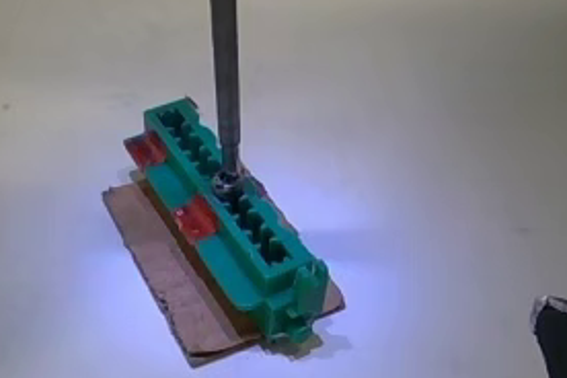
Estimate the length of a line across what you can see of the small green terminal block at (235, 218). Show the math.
Actual span ~ 1.3 cm
Edges: (196, 250), (263, 196)
Apparent span = sqrt((263 - 196)**2 + (250 - 196)**2) = 86 px
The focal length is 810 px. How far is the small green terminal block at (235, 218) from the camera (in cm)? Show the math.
Depth = focal length * actual span / apparent span = 810 * 1.3 / 86 = 12.2 cm
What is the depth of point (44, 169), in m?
0.146
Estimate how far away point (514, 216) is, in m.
0.132
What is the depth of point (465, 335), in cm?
11.7
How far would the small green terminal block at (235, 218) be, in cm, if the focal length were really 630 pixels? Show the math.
Depth = focal length * actual span / apparent span = 630 * 1.3 / 86 = 9.5 cm
